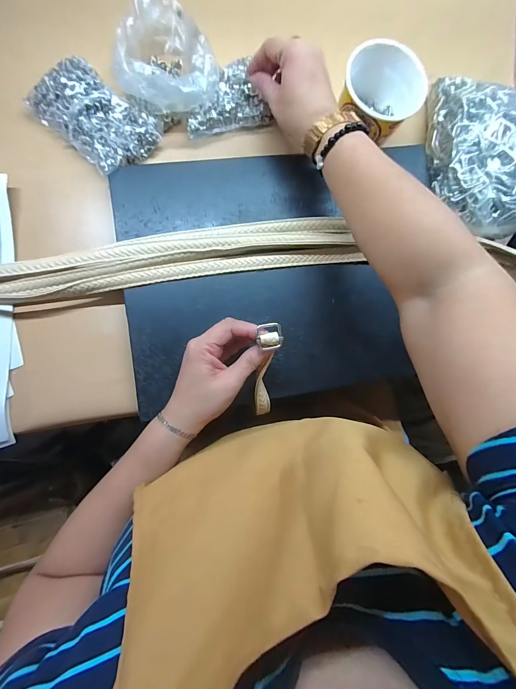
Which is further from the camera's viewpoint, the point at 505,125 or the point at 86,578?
the point at 505,125

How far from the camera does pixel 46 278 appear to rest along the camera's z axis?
1.120 feet

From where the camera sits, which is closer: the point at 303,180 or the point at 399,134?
the point at 303,180

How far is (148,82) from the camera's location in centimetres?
34.6

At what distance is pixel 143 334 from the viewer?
353 mm

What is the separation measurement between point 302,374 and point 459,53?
51.6 centimetres

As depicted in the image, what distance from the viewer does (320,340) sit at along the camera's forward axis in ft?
1.23

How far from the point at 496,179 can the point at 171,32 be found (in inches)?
17.45

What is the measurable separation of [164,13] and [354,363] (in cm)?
48.2

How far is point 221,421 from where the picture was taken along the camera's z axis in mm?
485

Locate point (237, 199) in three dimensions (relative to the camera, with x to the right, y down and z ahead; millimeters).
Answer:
(-25, -179, 380)

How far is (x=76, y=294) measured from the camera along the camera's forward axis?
0.34 meters

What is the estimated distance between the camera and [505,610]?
0.433 ft

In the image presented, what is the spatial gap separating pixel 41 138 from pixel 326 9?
44.6 centimetres

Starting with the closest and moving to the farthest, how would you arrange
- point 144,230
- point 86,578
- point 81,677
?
1. point 81,677
2. point 86,578
3. point 144,230

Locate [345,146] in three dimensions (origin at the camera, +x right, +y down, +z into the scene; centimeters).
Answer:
(8.4, -18.9, 29.4)

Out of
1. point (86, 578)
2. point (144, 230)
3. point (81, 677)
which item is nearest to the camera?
point (81, 677)

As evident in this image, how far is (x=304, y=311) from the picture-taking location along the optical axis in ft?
1.25

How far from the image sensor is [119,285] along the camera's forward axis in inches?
13.79

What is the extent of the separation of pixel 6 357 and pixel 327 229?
15.90 inches

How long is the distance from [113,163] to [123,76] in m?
0.10

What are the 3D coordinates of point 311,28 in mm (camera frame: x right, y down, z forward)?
(79, -471, 457)

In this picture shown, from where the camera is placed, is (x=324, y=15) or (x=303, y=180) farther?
(x=324, y=15)
